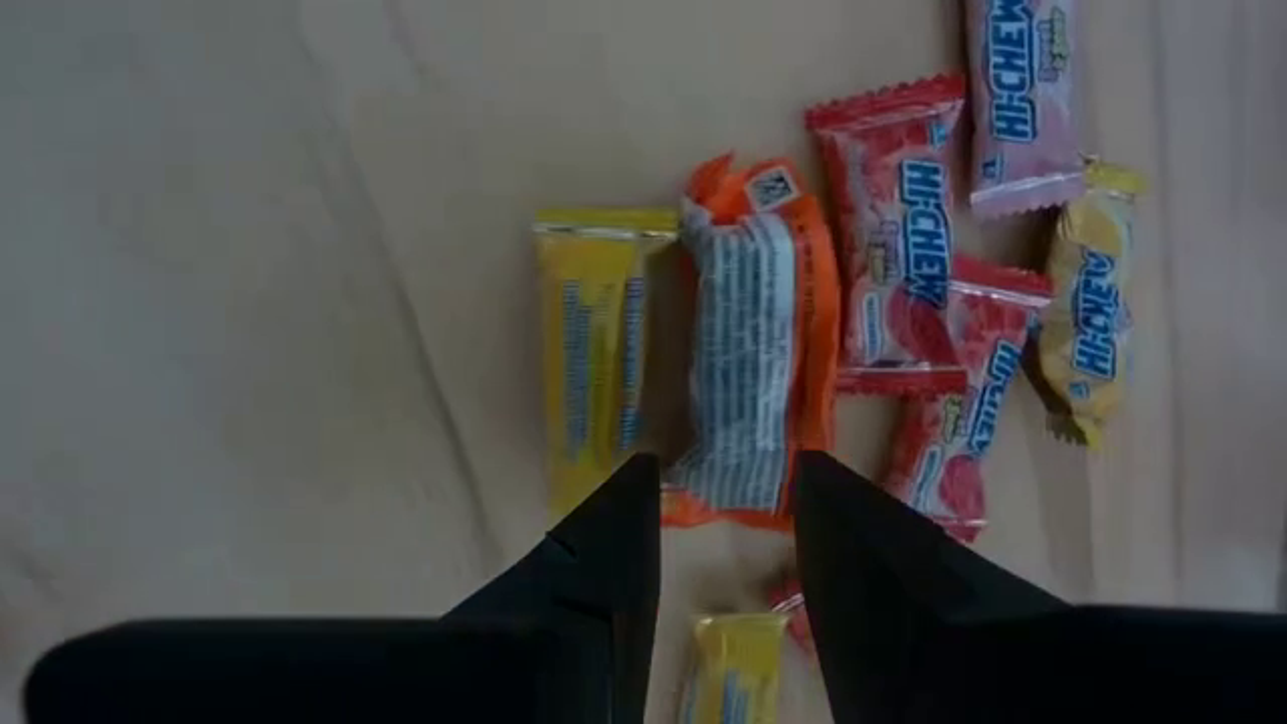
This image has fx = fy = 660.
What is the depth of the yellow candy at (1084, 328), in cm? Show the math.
True size ≈ 5.8 cm
Edge pixels: (1076, 442), (1098, 163)
Apparent size = √((1098 − 1076)² + (442 − 163)²) = 280 px
Depth = focal length × true size ÷ apparent size = 660 × 5.8 ÷ 280 = 13.7 cm
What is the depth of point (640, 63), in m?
0.116
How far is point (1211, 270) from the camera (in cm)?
15.4
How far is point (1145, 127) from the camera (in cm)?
14.1
